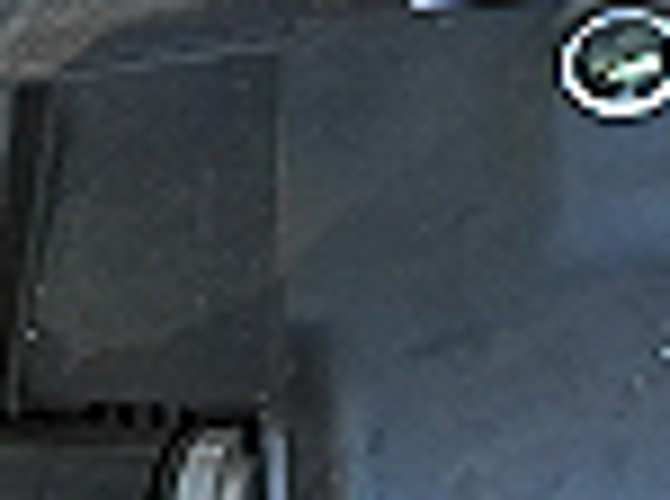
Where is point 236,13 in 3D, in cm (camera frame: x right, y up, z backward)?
(-9.8, 23.4, -77.3)

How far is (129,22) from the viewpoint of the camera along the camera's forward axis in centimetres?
79.1

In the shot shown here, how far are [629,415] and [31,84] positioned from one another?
1.391 feet

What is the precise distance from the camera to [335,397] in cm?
42.5

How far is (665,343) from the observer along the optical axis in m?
0.408

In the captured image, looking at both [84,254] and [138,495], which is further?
[84,254]

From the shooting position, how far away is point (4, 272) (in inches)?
19.21

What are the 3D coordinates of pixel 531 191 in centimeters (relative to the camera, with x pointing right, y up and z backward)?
(9.9, 3.0, -43.5)

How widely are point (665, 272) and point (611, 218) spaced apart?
0.115ft

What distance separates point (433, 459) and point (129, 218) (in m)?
0.246

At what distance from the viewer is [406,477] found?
41.0 centimetres

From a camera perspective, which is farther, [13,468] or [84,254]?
[84,254]

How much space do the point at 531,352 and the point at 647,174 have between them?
106 millimetres

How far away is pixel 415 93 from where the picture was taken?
1.509 feet

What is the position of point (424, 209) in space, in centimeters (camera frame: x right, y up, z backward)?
(4.6, 2.2, -44.3)

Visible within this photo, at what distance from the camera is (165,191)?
0.512m

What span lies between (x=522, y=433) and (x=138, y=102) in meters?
0.329

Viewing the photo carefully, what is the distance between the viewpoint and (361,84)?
46.7 centimetres

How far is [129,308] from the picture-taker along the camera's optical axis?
486mm

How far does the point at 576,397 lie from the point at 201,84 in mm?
306
